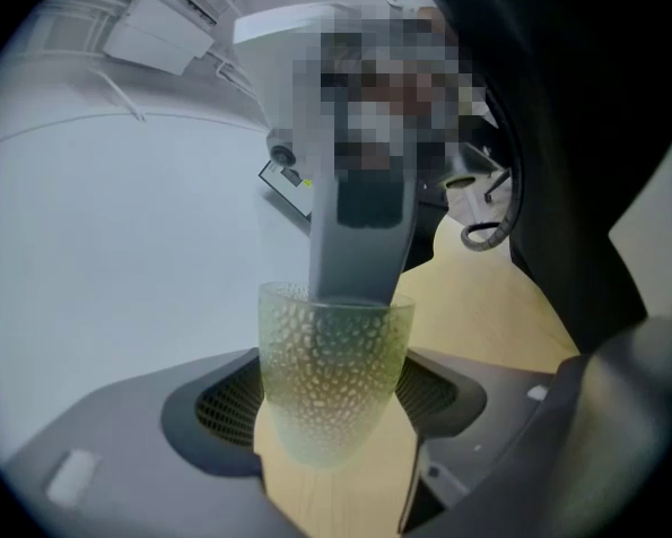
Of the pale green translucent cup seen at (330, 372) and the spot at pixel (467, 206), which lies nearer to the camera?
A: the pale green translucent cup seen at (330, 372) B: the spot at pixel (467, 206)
A
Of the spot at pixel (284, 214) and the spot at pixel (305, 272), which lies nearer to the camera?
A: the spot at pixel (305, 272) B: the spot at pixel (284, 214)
A
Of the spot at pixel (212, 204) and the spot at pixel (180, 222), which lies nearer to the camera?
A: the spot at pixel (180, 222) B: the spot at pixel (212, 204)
A
